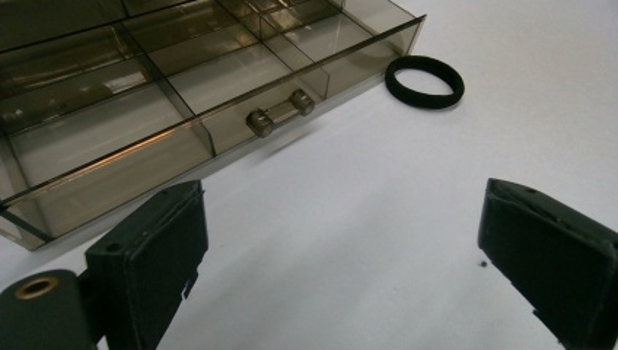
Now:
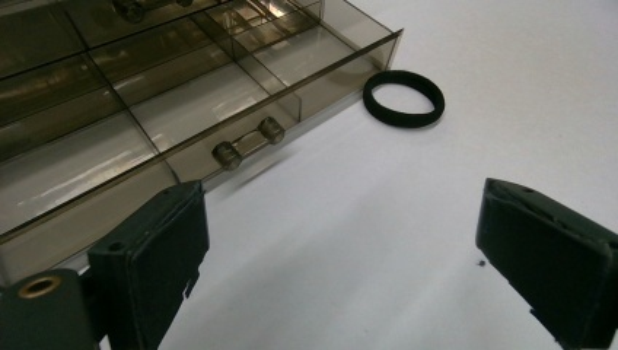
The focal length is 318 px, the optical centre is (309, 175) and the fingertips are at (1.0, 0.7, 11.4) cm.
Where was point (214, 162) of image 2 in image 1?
[248, 129]
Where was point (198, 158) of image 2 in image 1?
[233, 124]
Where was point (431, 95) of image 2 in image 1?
[450, 80]
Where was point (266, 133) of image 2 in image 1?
[297, 104]
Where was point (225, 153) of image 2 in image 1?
[259, 120]
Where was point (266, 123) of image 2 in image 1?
[296, 94]
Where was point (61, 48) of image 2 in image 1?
[106, 13]
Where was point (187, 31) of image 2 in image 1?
[218, 9]
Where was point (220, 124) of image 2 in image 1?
[253, 92]
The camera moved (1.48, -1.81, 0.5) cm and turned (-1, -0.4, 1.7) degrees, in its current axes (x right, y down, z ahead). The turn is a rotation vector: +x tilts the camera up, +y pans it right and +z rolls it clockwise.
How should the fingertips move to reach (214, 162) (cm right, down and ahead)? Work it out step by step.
In image 1: (248, 129)
Lens distortion: small
Corrected for the turn = (248, 129) rotated by (1, 0.4, -1.7) degrees = (249, 125)
Disparity in y = 125 - 162 = -37 px
Pixels from centre = 125 - 175 = -50 px
Depth = (focal length * move down - pixels from centre * move ahead) / disparity = (318 * (-1.81) - (-50) * 0.5) / (-37) = (-575.58 - (-25)) / (-37) = -550.58 / (-37) = 14.9 cm
Right of the camera = (x - centre x) * depth / focal length = (214 - 309) * 14.9 / 318 = -4.5 cm
Down from the camera = (y - centre y) * depth / focal length = (162 - 175) * 14.9 / 318 = -0.6 cm
From the fingertips = (right, down, depth) - fingertips = (-4.5, -0.6, 14.9) - (1.0, 0.7, 11.4) = (-5.5, -1.3, 3.5) cm
Between the fingers? no
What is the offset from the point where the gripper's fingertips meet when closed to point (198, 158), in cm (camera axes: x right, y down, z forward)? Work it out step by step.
In image 1: (233, 124)
Lens distortion: small
Corrected for the turn = (233, 124) rotated by (1, 0.4, -1.7) degrees = (234, 121)
Disparity in y = 121 - 158 = -37 px
Pixels from centre = 121 - 175 = -54 px
Depth = (focal length * move down - pixels from centre * move ahead) / disparity = (318 * (-1.81) - (-54) * 0.5) / (-37) = (-575.58 - (-27)) / (-37) = -548.58 / (-37) = 14.8 cm
Right of the camera = (x - centre x) * depth / focal length = (198 - 309) * 14.8 / 318 = -5.2 cm
Down from the camera = (y - centre y) * depth / focal length = (158 - 175) * 14.8 / 318 = -0.8 cm
From the fingertips = (right, down, depth) - fingertips = (-5.2, -0.8, 14.8) - (1.0, 0.7, 11.4) = (-6.2, -1.5, 3.4) cm
Between the fingers? no
